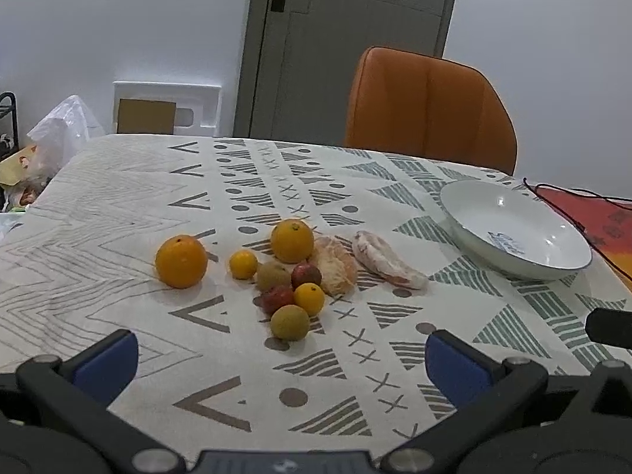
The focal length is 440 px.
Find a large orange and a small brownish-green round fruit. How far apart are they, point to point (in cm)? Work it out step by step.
Large orange: pixel (182, 257), depth ≈ 32.7 cm
Small brownish-green round fruit: pixel (290, 323), depth ≈ 30.1 cm
Difference in the image plane ≈ 9.3 cm
Depth difference = 32.7 − 30.1 = 2.6 cm
Straight-line distance = √(difference in the image plane² + depth difference²) = √(9.3² + 2.6²) = 9.7 cm
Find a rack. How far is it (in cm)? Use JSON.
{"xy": [3, 106], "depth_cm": 155.7}
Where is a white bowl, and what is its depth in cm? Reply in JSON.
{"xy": [509, 228], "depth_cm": 52.2}
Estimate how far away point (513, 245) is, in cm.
48.7
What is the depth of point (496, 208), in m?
0.543
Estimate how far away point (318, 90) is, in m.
1.831
